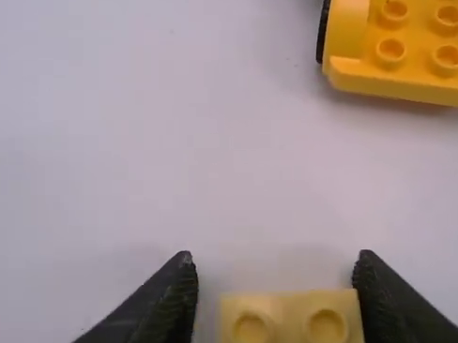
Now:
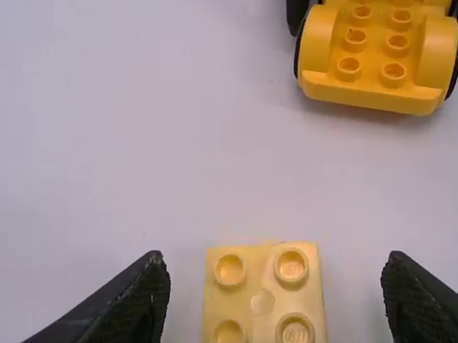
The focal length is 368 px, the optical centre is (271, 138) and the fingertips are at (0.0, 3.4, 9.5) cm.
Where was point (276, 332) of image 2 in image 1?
out of view
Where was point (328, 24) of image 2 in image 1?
out of view
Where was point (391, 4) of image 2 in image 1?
out of view
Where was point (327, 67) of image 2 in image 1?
[361, 52]
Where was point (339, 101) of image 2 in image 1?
[376, 93]
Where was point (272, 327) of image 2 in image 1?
out of view
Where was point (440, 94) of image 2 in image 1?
out of view
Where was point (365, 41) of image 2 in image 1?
[407, 15]
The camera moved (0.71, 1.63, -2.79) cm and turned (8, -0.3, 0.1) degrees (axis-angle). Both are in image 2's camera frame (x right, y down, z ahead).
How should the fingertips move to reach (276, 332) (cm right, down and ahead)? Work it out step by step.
Match in image 1: out of view, so can't triangulate
Depth ≈ 8.5 cm
Right of the camera = (x − centre x) × depth / focal length = (276 − 271) × 8.5 / 368 = 0.1 cm
Down from the camera = (y − centre y) × depth / focal length = (332 − 138) × 8.5 / 368 = 4.5 cm
From the fingertips = (right, down, depth) − fingertips = (0.1, 4.5, 8.5) − (0.0, 3.4, 9.5) = (0.1, 1.1, -1.0) cm
Is that point where the fingertips would close? yes
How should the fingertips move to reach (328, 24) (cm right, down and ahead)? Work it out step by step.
Match in image 1: out of view, so can't triangulate
Depth ≈ 13.8 cm
Right of the camera = (x − centre x) × depth / focal length = (328 − 271) × 13.8 / 368 = 2.1 cm
Down from the camera = (y − centre y) × depth / focal length = (24 − 138) × 13.8 / 368 = -4.3 cm
From the fingertips = (right, down, depth) − fingertips = (2.1, -4.3, 13.8) − (0.0, 3.4, 9.5) = (2.1, -7.7, 4.3) cm
Is that point where the fingertips would close? no
